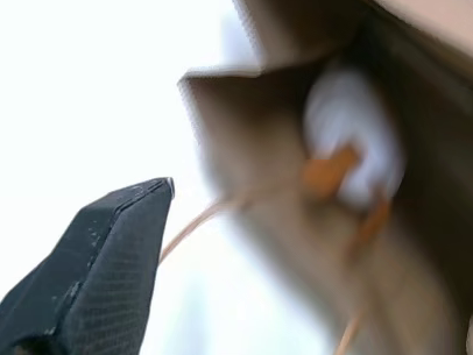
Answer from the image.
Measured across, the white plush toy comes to 5 centimeters.
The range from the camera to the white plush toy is 24 centimeters.
